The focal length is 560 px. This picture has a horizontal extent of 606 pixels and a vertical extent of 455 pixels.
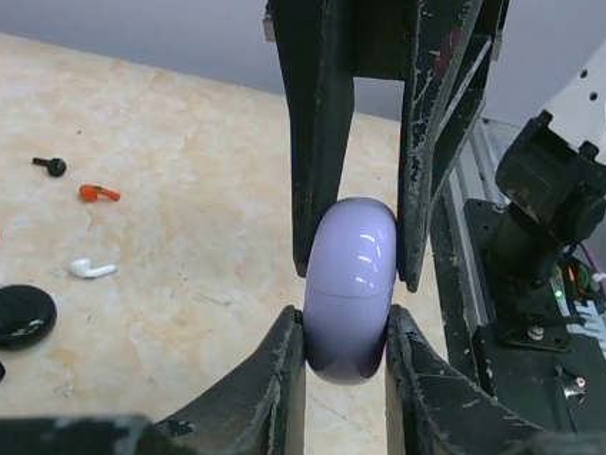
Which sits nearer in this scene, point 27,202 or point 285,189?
point 27,202

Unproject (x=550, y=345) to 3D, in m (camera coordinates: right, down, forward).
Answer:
(0.210, 0.100, 0.453)

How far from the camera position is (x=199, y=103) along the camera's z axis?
25.85 inches

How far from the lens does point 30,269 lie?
0.427 metres

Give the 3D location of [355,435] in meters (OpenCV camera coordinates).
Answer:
(0.035, 0.140, 0.370)

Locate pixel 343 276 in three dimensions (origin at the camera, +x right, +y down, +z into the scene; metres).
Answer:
(0.009, 0.011, 0.127)

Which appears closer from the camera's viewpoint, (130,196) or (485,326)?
(485,326)

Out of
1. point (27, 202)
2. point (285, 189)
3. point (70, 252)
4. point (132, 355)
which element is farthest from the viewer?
point (285, 189)

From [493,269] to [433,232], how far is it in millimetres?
84

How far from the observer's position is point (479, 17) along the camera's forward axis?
15.8 cm

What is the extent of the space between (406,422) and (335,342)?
4.1 cm

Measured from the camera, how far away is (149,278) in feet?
1.453

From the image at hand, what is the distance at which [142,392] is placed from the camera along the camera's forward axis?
366 millimetres

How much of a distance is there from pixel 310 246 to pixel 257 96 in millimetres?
580

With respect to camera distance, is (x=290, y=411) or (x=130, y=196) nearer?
(x=290, y=411)

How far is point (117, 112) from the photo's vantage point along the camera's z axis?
2.000 feet

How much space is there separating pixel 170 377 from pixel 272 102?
0.404 meters

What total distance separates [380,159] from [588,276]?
0.256 m

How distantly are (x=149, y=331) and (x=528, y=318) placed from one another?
31.4cm

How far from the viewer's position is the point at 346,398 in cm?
39.1

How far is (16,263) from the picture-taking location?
0.428 m

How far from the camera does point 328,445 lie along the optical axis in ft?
1.184

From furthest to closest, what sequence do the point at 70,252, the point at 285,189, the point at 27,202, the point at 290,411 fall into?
the point at 285,189
the point at 27,202
the point at 70,252
the point at 290,411
